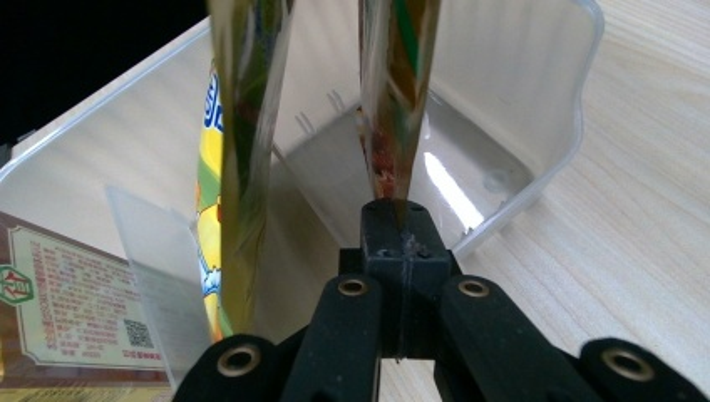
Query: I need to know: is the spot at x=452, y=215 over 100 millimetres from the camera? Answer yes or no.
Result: Yes
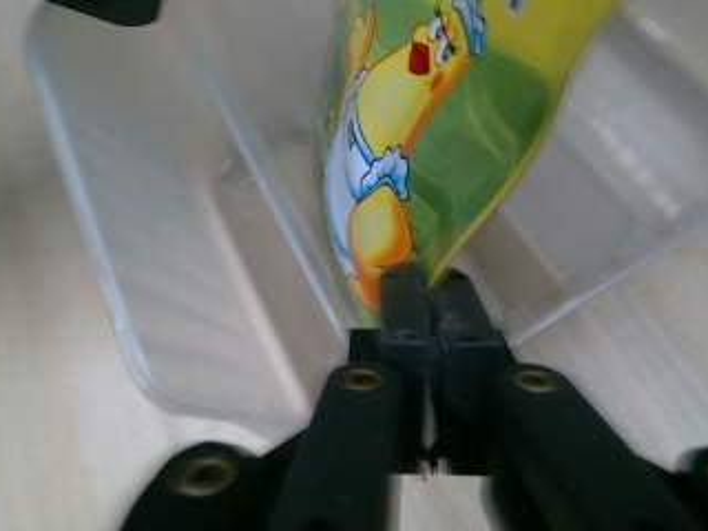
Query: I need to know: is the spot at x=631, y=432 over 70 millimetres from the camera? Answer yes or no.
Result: Yes
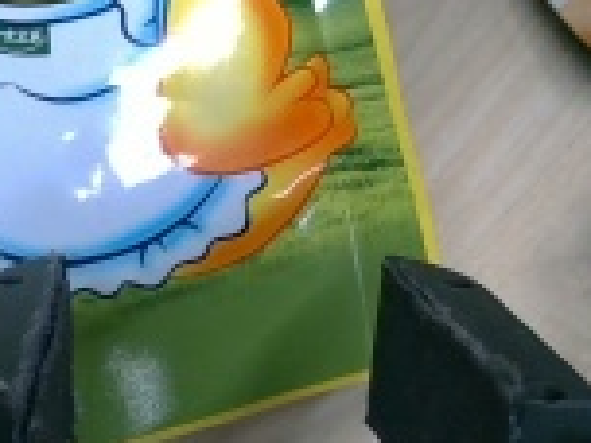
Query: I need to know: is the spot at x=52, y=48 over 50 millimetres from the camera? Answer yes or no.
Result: Yes
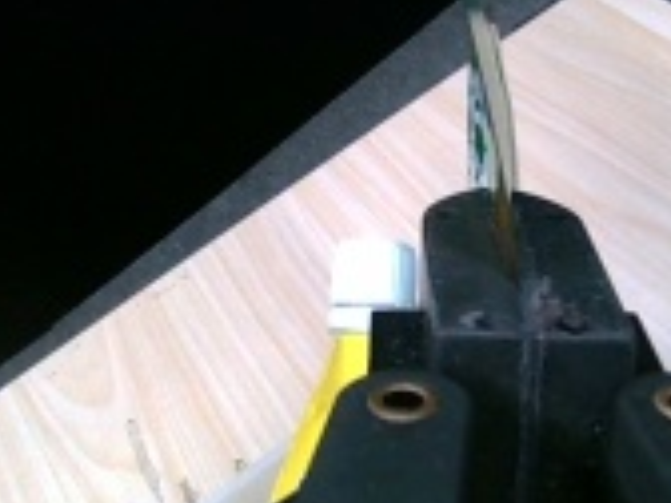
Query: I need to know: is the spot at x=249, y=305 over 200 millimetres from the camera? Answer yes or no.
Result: Yes
